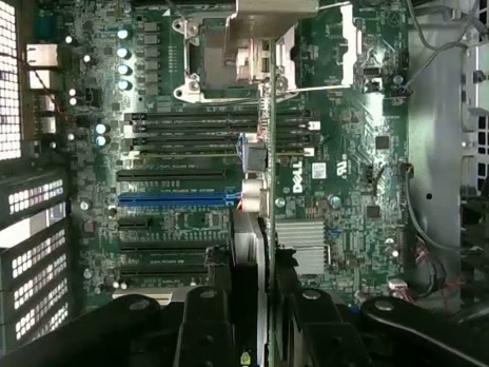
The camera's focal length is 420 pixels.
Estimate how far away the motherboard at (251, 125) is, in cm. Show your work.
Real size ≈ 28.5 cm
Opposite edges: (63, 130), (406, 122)
Size in the image = sqrt((406 - 63)^2 + (130 - 122)^2) = 343 px
Depth = focal length * real size / size in the image = 420 * 28.5 / 343 = 34.9 cm
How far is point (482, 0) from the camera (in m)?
0.342
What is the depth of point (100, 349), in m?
0.086
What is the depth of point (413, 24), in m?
0.346
